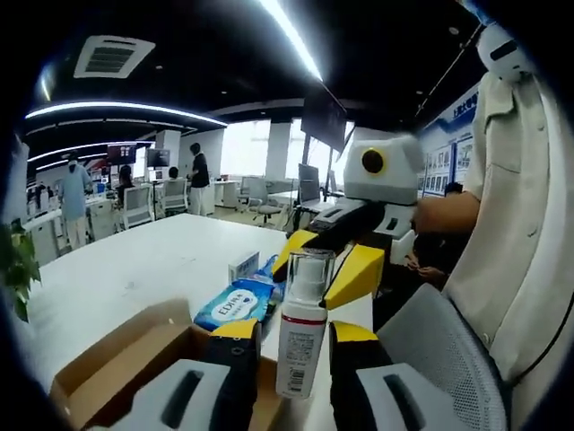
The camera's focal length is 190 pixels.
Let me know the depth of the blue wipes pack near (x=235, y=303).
1.1 feet
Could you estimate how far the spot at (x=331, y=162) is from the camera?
6.1 feet
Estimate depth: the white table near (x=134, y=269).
1.4 feet
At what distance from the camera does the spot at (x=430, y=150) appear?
7.6 feet
